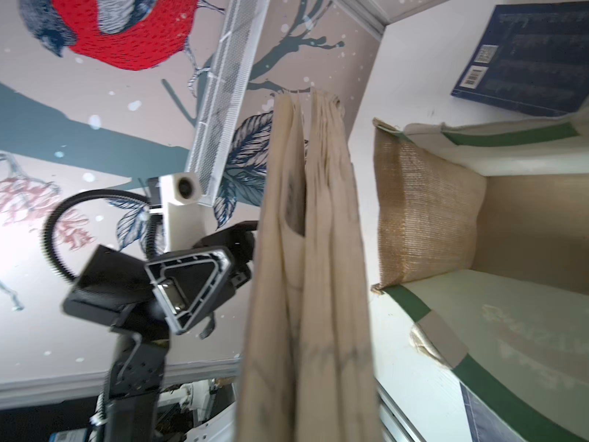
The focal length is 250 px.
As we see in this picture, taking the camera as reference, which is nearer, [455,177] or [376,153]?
[376,153]

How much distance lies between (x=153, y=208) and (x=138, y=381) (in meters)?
0.20

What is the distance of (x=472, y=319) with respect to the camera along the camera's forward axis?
9.17 inches

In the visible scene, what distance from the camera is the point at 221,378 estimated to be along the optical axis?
790mm

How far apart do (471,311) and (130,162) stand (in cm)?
64.4

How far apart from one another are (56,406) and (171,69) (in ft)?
2.72

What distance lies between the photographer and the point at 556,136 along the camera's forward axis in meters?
0.14

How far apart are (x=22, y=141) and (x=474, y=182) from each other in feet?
2.46

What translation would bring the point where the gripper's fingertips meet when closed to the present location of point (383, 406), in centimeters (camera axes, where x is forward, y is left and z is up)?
(36.0, -16.0, -27.3)

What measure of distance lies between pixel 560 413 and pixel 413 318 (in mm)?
105

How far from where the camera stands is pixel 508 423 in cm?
15.5

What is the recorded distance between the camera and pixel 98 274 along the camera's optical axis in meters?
0.27

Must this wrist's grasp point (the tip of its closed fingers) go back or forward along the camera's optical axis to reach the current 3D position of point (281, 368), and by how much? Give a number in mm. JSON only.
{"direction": "back", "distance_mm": 42}

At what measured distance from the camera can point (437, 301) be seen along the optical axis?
23.6 centimetres

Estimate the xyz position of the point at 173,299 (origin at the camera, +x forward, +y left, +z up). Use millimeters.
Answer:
(244, 115, -69)

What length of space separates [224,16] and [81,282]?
1.769 feet

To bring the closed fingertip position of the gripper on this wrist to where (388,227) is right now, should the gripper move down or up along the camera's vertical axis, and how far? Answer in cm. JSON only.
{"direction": "up", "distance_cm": 4.4}

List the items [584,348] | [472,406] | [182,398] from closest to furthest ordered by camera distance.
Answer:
1. [584,348]
2. [472,406]
3. [182,398]

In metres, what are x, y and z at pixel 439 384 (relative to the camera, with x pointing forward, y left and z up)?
(0.379, -0.229, -0.239)

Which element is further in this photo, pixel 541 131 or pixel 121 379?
pixel 121 379

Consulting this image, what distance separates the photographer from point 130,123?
529mm

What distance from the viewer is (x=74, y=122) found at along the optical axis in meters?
0.49

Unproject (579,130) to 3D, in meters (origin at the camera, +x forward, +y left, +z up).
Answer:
(0.131, -0.163, 0.048)

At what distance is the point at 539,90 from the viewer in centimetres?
32.1

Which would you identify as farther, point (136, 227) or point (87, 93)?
point (136, 227)

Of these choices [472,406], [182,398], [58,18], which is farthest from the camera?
[182,398]

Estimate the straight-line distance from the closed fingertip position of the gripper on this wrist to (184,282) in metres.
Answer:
0.19
